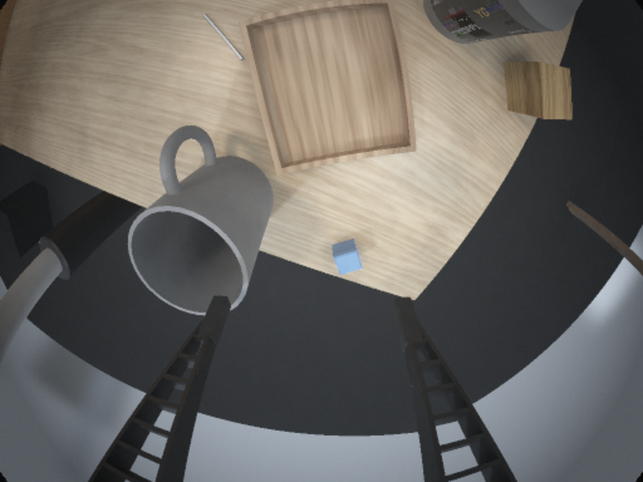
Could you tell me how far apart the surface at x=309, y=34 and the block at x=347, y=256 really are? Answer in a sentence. From the surface at x=309, y=34 to the block at x=347, y=256 it is 0.204 m.
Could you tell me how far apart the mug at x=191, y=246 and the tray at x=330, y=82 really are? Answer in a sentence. From the mug at x=191, y=246 to the tray at x=330, y=82 it is 0.185 m.
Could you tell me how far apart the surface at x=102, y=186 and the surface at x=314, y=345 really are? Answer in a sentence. From the surface at x=102, y=186 to the surface at x=314, y=345 it is 1.822 m.
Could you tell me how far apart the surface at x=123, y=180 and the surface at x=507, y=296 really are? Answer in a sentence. From the surface at x=123, y=180 to the surface at x=507, y=296 it is 2.350 m.
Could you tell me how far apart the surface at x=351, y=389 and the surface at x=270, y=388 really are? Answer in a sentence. From the surface at x=351, y=389 to the surface at x=270, y=388 it is 0.859 m.
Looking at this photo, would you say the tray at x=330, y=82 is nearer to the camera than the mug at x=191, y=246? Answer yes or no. Yes.
